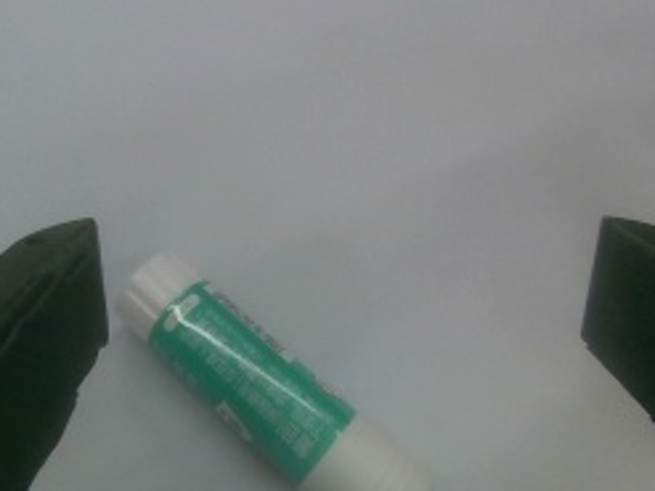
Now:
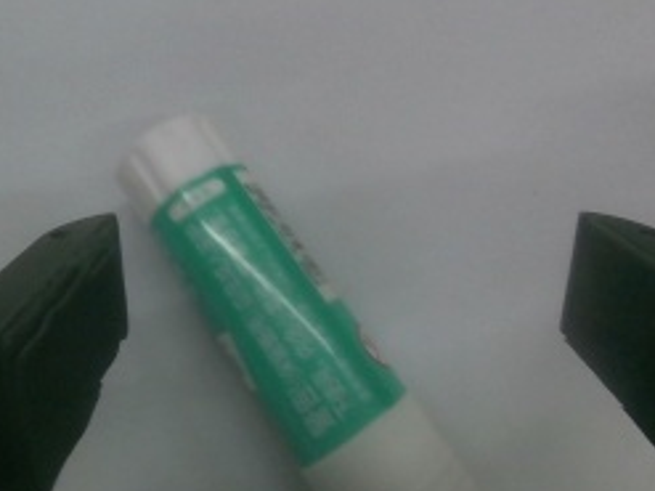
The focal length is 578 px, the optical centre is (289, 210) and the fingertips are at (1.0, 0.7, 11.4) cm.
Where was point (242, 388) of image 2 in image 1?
[239, 440]
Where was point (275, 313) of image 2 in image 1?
[255, 379]
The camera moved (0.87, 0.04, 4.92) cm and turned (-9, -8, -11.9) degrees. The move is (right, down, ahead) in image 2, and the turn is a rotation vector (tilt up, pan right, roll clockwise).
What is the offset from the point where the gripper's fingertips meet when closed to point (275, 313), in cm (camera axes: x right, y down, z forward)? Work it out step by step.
In image 1: (255, 379)
Lens distortion: small
Corrected for the turn = (255, 379) rotated by (9, 8, 11.9) degrees = (311, 282)
Shift in x = 311 - 275 = 36 px
Pixels from centre = 311 - 289 = 22 px
Depth = (focal length * move right - pixels from centre * move ahead) / shift = (578 * 0.87 - 22 * 4.92) / 36 = (502.86 - 108.24) / 36 = 394.62 / 36 = 11.0 cm
Right of the camera = (x - centre x) * depth / focal length = (275 - 289) * 11.0 / 578 = -0.3 cm
Down from the camera = (y - centre y) * depth / focal length = (313 - 210) * 11.0 / 578 = 2.0 cm
From the fingertips = (right, down, depth) - fingertips = (-0.3, 2.0, 11.0) - (1.0, 0.7, 11.4) = (-1.3, 1.3, -0.4) cm
Is that point where the fingertips would close? maybe
